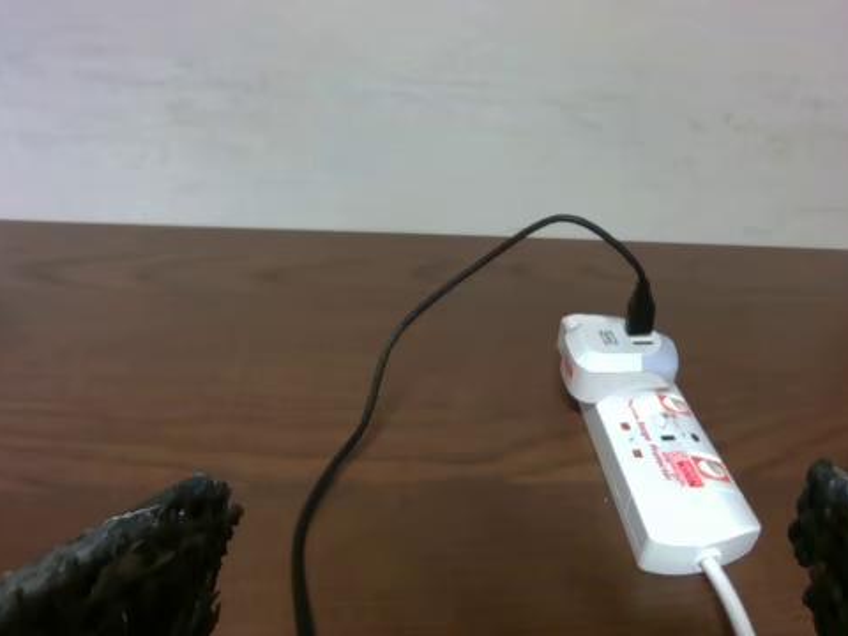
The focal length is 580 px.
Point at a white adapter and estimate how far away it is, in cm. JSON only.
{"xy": [689, 522], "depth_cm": 27.6}
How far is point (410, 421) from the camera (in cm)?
36.3
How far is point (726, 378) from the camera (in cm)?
43.1
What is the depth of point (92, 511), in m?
0.285
